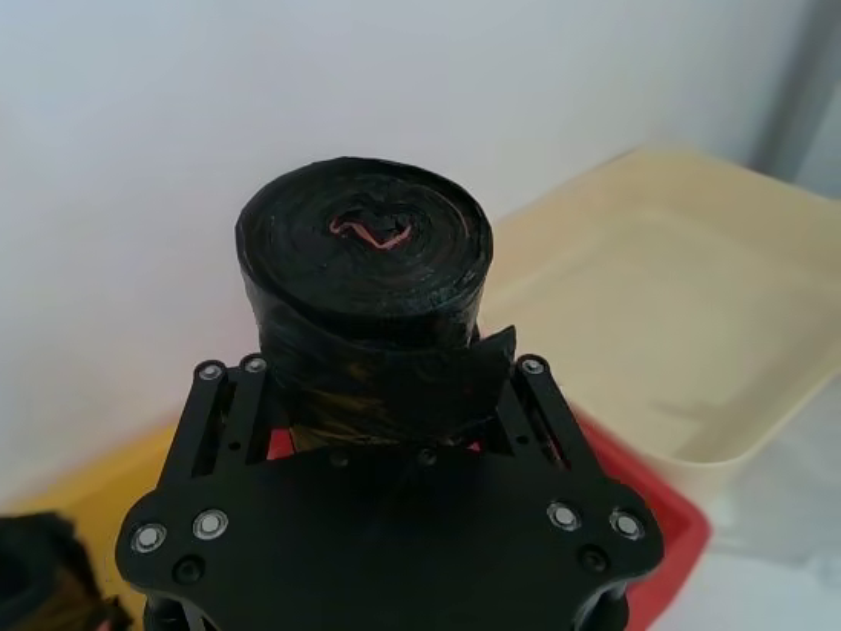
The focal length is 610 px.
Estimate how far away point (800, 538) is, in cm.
39.4
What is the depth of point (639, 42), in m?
0.571
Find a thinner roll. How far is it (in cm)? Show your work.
Location: (366, 255)
Endpoints: (259, 331), (482, 281)
Size in the image = √((482 - 259)² + (331 - 281)²) = 229 px
Actual size ≈ 5.2 cm
Distance = focal length × actual size / size in the image = 610 × 5.2 / 229 = 13.9 cm
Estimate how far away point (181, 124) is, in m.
0.302
